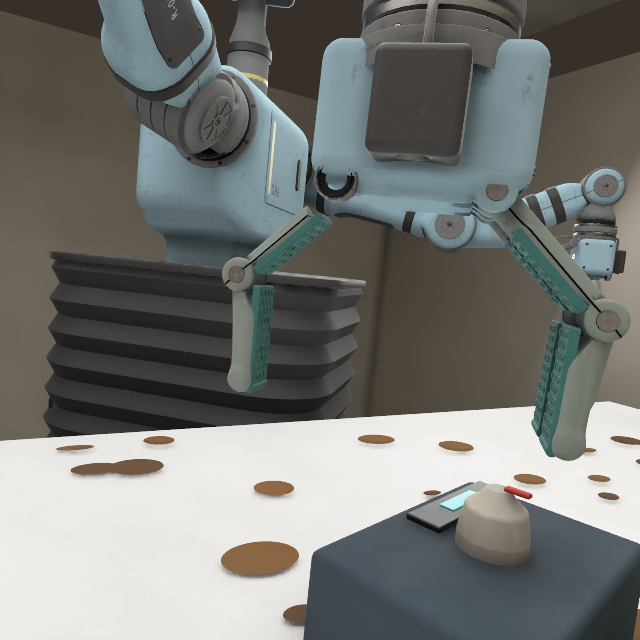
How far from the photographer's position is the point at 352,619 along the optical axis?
0.644ft

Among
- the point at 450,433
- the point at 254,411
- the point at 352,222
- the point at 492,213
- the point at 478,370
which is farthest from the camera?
the point at 352,222

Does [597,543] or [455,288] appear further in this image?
[455,288]

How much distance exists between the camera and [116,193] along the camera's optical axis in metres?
1.850

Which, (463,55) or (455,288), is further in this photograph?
(455,288)

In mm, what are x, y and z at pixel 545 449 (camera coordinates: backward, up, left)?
(-197, -47, -82)

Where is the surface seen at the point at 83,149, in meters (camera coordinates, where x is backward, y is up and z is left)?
(-1.782, 0.562, 0.779)

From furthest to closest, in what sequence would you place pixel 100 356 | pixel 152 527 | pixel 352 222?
pixel 352 222
pixel 100 356
pixel 152 527

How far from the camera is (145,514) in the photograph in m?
0.332

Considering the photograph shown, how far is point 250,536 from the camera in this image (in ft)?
1.041

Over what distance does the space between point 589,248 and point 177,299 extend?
2.052 feet

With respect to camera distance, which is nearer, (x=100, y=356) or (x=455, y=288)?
(x=100, y=356)

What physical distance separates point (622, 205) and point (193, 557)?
1587 mm

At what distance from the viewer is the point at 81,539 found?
0.971 ft

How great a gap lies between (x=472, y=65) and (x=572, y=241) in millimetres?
783

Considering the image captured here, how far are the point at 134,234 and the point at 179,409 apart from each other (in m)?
1.371

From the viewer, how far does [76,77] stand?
5.728ft

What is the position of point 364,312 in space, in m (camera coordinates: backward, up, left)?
(-2.433, 0.034, -0.200)

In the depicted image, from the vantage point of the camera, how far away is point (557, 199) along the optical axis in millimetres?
863

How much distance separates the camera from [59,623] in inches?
9.00

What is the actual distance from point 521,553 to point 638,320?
1470 mm

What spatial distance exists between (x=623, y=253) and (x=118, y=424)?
0.793 metres

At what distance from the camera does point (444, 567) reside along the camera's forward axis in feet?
0.682
